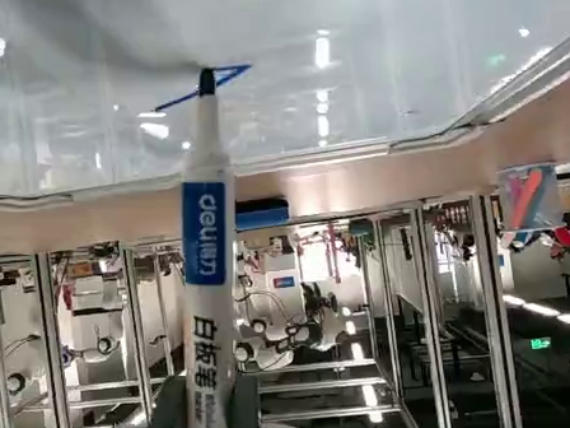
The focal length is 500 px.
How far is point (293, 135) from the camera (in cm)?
25.1
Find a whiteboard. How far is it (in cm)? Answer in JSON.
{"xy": [57, 28], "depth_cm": 10.7}
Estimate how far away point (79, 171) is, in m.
0.269
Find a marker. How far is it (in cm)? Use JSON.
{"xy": [206, 296], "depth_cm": 13.2}
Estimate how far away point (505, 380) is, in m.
1.153
